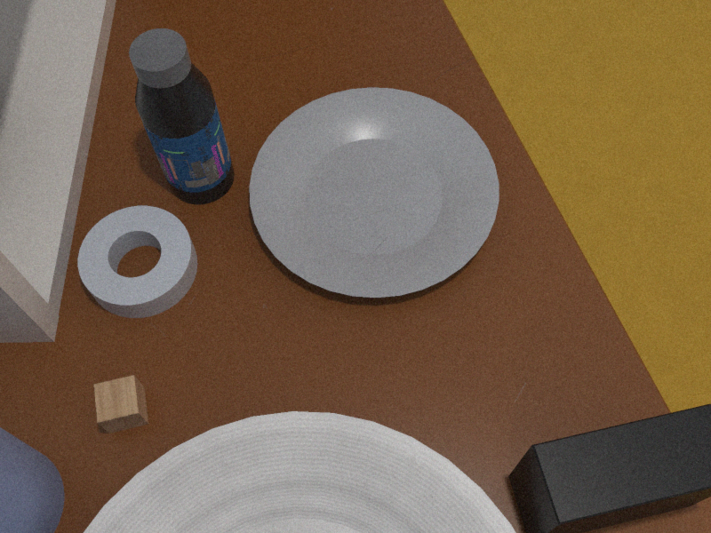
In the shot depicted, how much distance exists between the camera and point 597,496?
0.342m

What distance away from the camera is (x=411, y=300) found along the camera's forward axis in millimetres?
464

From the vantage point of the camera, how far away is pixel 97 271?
0.455 metres

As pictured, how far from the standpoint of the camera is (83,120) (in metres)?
0.510

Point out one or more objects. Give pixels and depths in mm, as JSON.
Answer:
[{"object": "plate", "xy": [374, 192], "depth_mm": 495}]

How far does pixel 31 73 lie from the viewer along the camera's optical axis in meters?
0.530

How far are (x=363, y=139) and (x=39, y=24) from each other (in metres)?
0.252

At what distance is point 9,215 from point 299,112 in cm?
19.6

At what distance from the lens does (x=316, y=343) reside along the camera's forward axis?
0.452 metres

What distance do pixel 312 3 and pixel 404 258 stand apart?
231 mm

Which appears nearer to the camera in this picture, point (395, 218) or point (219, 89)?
point (395, 218)

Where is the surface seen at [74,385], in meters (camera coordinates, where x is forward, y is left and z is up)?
(0.442, 0.163, -0.069)

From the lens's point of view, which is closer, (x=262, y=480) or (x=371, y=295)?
(x=262, y=480)

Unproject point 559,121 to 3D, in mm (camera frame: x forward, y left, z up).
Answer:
(1428, -381, 272)

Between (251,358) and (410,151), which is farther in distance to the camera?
(410,151)

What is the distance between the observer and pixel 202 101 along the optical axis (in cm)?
42.6

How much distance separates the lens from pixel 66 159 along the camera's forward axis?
49.6 centimetres

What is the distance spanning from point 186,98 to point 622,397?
296mm
